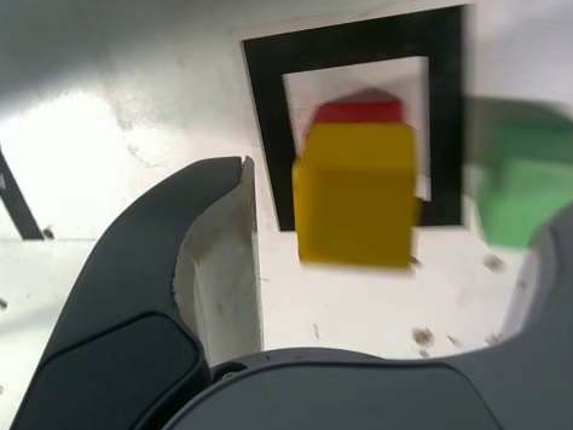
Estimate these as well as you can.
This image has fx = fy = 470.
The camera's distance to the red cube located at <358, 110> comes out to 21.6 centimetres.
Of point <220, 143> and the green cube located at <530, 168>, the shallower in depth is the green cube located at <530, 168>.
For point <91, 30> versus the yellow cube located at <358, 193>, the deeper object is point <91, 30>.
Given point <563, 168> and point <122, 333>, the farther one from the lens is point <563, 168>.
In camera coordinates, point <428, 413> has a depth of 5.5 centimetres.
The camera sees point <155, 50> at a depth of 22.7 centimetres.
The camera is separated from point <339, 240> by 17.3 centimetres.
